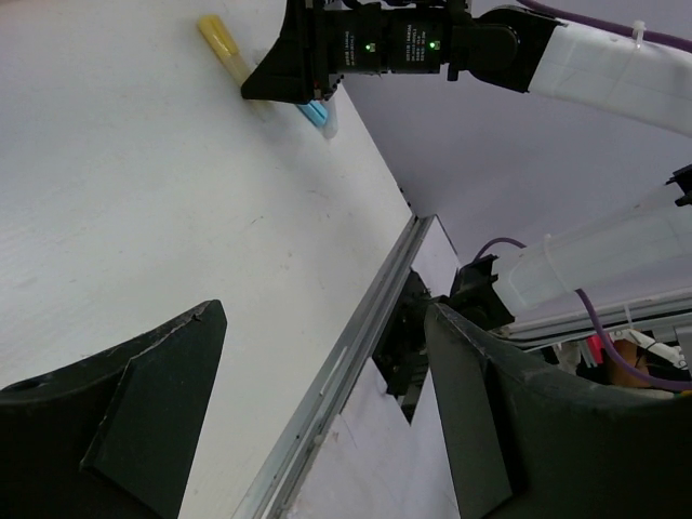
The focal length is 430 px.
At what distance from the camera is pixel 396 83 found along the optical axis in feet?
2.315

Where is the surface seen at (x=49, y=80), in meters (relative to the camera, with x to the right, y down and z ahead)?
(-0.199, -0.126, 0.290)

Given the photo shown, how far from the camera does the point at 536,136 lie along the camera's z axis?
2.210 feet

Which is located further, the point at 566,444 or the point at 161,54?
the point at 161,54

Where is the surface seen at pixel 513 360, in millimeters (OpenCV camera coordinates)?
(37, 21, 90)

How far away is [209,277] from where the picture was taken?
350 mm

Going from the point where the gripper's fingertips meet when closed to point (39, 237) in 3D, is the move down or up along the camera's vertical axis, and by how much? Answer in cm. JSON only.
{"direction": "up", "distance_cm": 3.3}

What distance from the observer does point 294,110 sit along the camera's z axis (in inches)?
20.73

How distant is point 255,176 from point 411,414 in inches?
13.79

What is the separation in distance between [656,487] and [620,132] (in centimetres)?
73.5

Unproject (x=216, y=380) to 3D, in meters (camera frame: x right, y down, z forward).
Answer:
(-0.093, 0.090, 0.326)

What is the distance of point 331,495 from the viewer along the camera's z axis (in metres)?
0.382

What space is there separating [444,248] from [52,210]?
65.6 centimetres

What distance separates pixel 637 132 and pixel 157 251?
67.7 centimetres

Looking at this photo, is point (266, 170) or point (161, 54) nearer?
point (161, 54)

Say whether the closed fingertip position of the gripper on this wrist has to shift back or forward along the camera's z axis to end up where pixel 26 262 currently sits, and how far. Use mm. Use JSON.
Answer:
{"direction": "forward", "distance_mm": 98}

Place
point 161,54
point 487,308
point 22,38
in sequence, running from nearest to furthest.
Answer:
point 22,38 < point 161,54 < point 487,308

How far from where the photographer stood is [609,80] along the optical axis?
13.52 inches

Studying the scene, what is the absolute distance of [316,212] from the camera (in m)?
0.501

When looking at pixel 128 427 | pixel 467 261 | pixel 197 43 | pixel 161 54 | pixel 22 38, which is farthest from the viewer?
pixel 467 261

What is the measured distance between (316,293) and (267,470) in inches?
7.14

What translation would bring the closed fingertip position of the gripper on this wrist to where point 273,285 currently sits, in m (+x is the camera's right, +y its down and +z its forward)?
(-0.057, 0.005, 0.257)

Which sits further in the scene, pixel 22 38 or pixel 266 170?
pixel 266 170

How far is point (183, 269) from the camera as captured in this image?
33.2 cm

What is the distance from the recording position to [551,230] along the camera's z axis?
2.441 ft

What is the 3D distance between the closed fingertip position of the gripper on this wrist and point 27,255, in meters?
0.205

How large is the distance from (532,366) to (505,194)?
0.714 m
